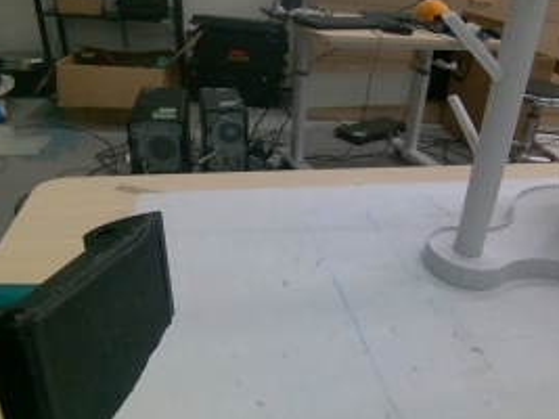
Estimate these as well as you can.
The spot at (55, 239) sits 0.364 meters from the camera.
The picture puts the spot at (516, 210) at a depth of 0.359 meters.
The camera is separated from the spot at (114, 397) by 0.075 meters.
